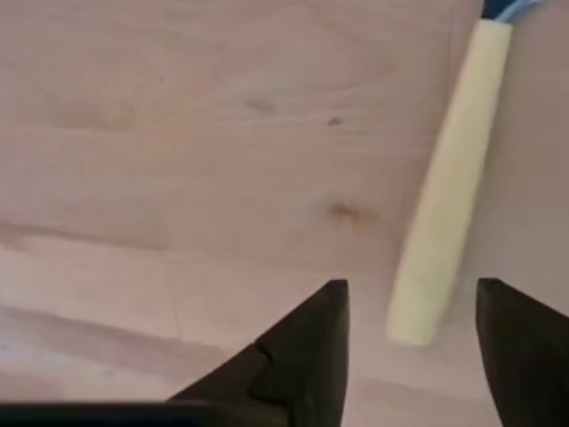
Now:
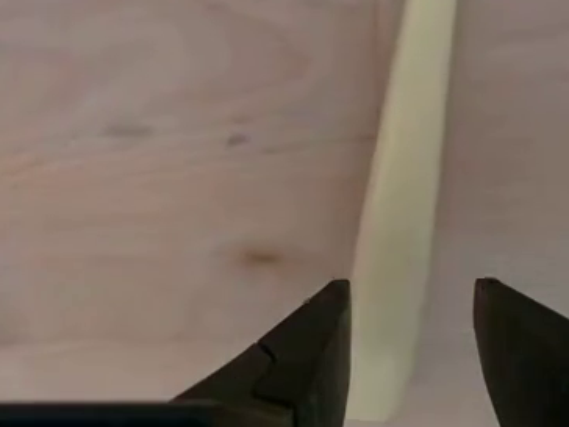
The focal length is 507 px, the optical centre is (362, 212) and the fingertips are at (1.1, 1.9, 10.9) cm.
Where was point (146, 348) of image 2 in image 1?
[252, 267]
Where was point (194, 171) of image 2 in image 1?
[302, 140]
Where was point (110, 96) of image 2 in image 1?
[249, 79]
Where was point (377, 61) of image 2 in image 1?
[445, 76]
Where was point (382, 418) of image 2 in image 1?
[422, 343]
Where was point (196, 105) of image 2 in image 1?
[308, 93]
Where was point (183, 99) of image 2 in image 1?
[299, 88]
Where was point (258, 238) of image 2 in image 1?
[344, 196]
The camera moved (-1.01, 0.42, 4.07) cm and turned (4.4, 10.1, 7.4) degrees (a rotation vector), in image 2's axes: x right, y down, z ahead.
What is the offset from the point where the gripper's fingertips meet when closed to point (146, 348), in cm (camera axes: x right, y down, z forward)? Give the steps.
Same point in image 1: (252, 267)
Lens distortion: small, but the shift is too small to rely on once the turn is undone
Depth by eye ≈ 15.2 cm
Right of the camera = (x - centre x) × depth / focal length = (146 - 362) × 15.2 / 507 = -6.5 cm
Down from the camera = (y - centre y) × depth / focal length = (348 - 212) × 15.2 / 507 = 4.1 cm
From the fingertips = (right, down, depth) - fingertips = (-6.5, 4.1, 15.2) - (1.1, 1.9, 10.9) = (-7.6, 2.2, 4.3) cm
Between the fingers? no
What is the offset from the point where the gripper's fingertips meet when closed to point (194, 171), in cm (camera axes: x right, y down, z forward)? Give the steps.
Same point in image 1: (302, 140)
Lens distortion: small
Without the rotation = (302, 140) rotated by (-4.4, -10.1, -7.4) degrees = (203, 192)
Disparity in y = 192 - 171 = 21 px
Pixels from centre = 192 - 212 = -20 px
Depth = (focal length × move down - pixels from centre × move ahead) / disparity = (507 × 0.42 - (-20) × 4.07) / 21 = (212.94 - (-81.4)) / 21 = 294.34 / 21 = 14.0 cm
Right of the camera = (x - centre x) × depth / focal length = (194 - 362) × 14.0 / 507 = -4.6 cm
Down from the camera = (y - centre y) × depth / focal length = (171 - 212) × 14.0 / 507 = -1.1 cm
From the fingertips = (right, down, depth) - fingertips = (-4.6, -1.1, 14.0) - (1.1, 1.9, 10.9) = (-5.7, -3.0, 3.1) cm
Between the fingers? no
